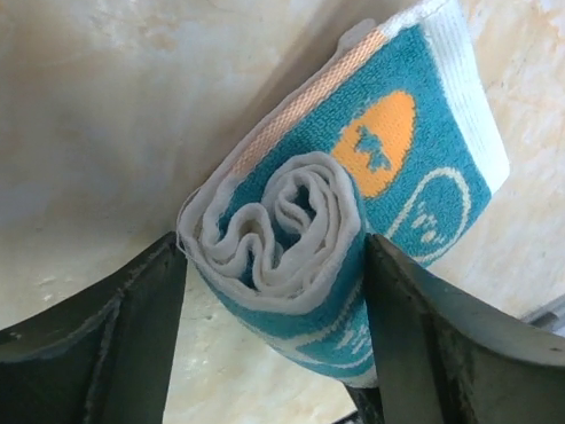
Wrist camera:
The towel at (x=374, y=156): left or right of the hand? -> Right.
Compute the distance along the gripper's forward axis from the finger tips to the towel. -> 1.3 inches.
